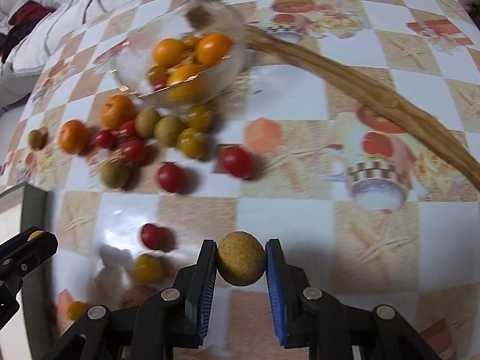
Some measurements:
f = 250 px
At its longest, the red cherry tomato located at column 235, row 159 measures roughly 3 centimetres.
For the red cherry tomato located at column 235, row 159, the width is 2 centimetres.
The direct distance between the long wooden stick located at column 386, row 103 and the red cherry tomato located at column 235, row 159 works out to 13 centimetres.
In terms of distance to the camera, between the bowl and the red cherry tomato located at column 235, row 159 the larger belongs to the bowl.
